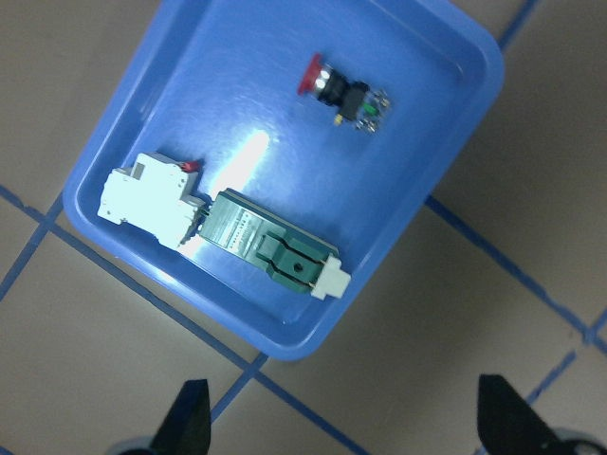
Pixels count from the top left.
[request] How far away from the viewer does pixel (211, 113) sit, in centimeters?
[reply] 39.6 centimetres
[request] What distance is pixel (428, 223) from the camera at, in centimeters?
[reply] 41.5 centimetres
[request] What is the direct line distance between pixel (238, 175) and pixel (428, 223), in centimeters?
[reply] 18.3 centimetres
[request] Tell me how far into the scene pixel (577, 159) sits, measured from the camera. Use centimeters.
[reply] 40.3 centimetres
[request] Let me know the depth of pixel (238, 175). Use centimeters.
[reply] 40.6 centimetres
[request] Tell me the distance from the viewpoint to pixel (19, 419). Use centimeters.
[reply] 45.5 centimetres
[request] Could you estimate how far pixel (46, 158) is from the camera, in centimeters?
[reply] 40.4 centimetres
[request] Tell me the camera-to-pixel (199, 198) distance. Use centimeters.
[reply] 41.0 centimetres
